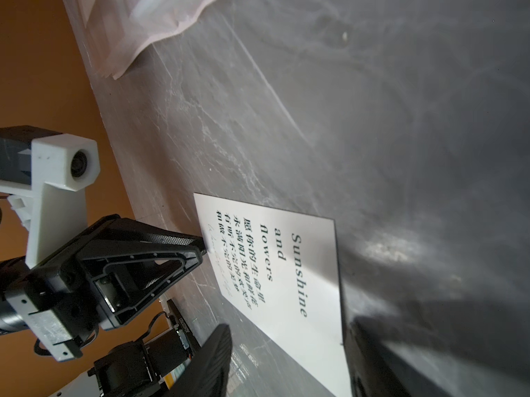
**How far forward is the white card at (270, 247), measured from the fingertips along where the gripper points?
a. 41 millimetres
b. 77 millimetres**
a

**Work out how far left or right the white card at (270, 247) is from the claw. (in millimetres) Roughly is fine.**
left: 10 millimetres

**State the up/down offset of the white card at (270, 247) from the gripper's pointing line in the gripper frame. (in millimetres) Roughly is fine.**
up: 11 millimetres

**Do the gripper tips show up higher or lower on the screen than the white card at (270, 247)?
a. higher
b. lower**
b

